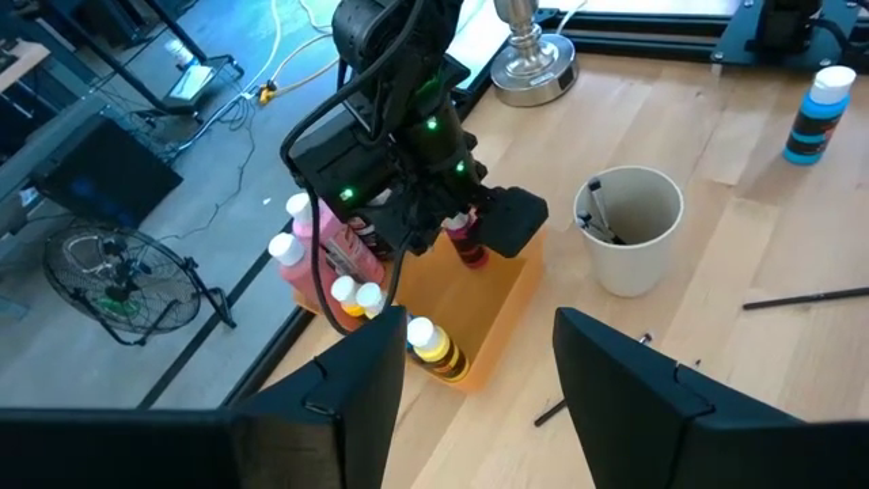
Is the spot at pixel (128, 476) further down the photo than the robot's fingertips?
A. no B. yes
B. yes
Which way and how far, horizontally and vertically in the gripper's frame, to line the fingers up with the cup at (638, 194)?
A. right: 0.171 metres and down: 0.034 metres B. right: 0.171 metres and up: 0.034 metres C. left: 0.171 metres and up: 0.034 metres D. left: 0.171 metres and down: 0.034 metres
A. right: 0.171 metres and down: 0.034 metres
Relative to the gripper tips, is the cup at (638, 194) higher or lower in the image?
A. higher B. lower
A. higher
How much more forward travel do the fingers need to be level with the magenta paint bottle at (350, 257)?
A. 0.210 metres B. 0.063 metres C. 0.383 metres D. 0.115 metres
C. 0.383 metres
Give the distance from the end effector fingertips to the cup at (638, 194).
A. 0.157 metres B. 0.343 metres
B. 0.343 metres
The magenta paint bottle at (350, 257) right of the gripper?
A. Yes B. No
B. No
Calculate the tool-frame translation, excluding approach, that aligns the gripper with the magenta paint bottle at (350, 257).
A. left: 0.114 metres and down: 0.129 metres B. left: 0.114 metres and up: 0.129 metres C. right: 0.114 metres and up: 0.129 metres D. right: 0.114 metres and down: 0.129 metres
A. left: 0.114 metres and down: 0.129 metres
